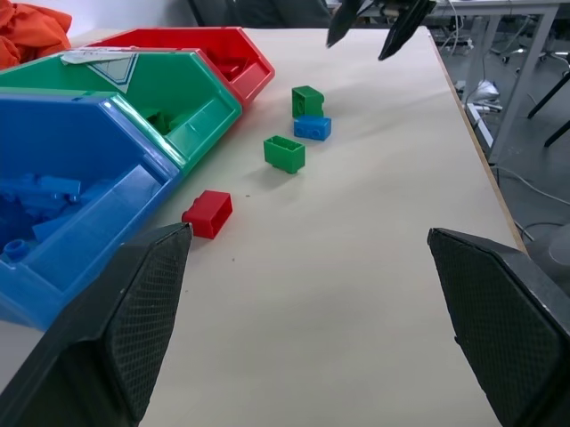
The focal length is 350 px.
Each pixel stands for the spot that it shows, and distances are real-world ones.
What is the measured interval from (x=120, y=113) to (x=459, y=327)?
21.6 centimetres

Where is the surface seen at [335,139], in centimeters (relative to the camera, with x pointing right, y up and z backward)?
(4.9, 7.3, -33.7)

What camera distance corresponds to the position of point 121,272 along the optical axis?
2.64 inches

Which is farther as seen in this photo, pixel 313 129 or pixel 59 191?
pixel 313 129

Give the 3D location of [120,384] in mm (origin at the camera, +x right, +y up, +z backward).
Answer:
(-28, -30, -60)

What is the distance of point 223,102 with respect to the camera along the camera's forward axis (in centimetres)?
31.8

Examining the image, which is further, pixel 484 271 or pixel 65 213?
pixel 65 213

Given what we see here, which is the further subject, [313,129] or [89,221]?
[313,129]

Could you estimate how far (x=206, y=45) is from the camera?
0.427 m

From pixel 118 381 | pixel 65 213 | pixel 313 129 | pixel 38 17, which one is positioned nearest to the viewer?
pixel 118 381

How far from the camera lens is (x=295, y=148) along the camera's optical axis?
0.283 m

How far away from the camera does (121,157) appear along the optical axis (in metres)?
0.226

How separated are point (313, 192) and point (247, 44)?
0.801 ft

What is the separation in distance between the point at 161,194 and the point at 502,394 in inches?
7.73

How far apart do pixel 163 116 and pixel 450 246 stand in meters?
0.315

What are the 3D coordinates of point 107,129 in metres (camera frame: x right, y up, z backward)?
(-0.110, 0.053, -0.216)

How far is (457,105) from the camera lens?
38.8 centimetres

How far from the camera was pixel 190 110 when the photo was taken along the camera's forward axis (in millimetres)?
338

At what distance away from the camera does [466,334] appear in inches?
3.18

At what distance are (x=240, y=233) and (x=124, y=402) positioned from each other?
0.172m

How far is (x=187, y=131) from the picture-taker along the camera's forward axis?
263mm

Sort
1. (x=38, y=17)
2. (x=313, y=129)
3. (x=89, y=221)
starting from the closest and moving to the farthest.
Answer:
1. (x=89, y=221)
2. (x=313, y=129)
3. (x=38, y=17)

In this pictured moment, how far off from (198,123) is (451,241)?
0.763 feet
